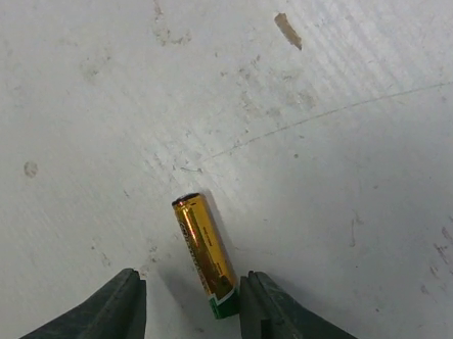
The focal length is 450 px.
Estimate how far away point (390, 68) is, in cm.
12.6
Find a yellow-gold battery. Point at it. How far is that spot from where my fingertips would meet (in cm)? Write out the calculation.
Where the fingertips would meet: pixel (192, 280), depth ≈ 14.9 cm
Yellow-gold battery: pixel (190, 205), depth ≈ 15.0 cm
Forward = object depth − fingertip depth = 15.0 − 14.9 = 0.1 cm
Right of the fingertips ≈ -0.1 cm
Down from the fingertips ≈ -2.5 cm
Total distance = √(forward² + right² + down²) = √(0.1² + (-0.1)² + (-2.5)²) = 2.5 cm
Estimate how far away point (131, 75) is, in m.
0.15
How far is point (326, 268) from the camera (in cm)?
14.2
